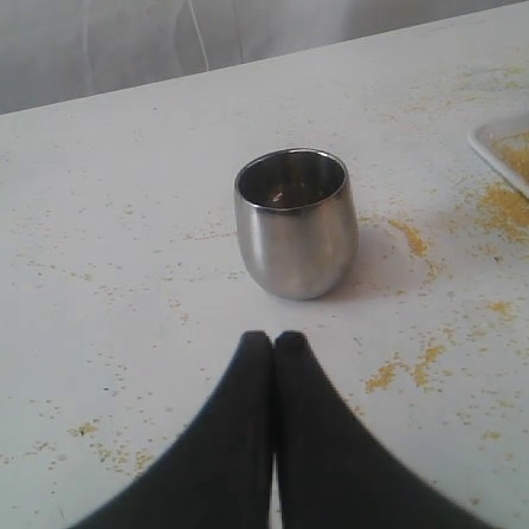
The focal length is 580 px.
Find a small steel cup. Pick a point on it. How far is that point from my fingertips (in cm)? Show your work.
Where the fingertips would meet: pixel (272, 374), depth ≈ 12.0 cm
Small steel cup: pixel (304, 185), depth ≈ 36.3 cm
Ahead = object depth - fingertip depth = 36.3 - 12.0 = 24.3 cm
Right of the fingertips ≈ 2.4 cm
Down from the fingertips ≈ -5.3 cm
Total distance = √(ahead² + right² + down²) = √(24.3² + 2.4² + (-5.3)²) = 25.0 cm
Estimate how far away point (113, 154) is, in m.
0.547
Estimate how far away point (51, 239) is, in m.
0.446
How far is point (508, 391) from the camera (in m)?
0.285
